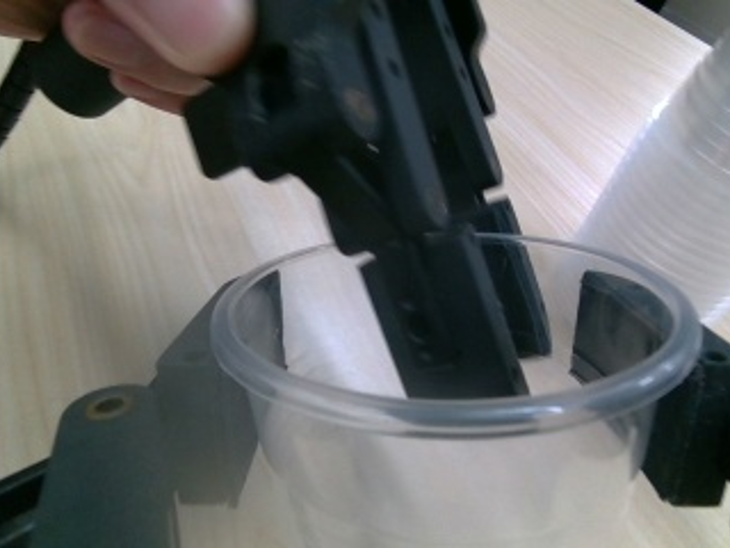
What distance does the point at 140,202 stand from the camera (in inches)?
9.93

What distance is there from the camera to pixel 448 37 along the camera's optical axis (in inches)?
4.62

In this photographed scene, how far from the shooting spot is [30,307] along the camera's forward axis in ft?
0.681

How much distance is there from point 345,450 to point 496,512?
2.1 cm

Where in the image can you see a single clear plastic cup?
[452, 455]

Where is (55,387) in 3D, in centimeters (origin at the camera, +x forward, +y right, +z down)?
(18.7, -11.4, 4.2)

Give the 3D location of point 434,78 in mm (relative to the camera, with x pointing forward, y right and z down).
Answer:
(119, 17, -47)

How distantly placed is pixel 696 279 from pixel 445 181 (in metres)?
0.117

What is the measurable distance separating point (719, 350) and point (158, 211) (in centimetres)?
24.0

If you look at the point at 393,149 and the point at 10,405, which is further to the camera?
the point at 10,405

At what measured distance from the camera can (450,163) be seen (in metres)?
0.127

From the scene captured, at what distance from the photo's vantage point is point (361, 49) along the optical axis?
0.081 meters

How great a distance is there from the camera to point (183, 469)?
74 millimetres

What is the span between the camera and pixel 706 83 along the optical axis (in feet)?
0.514

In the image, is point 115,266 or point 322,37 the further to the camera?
point 115,266

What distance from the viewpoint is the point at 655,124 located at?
0.177m

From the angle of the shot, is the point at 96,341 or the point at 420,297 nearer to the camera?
the point at 420,297
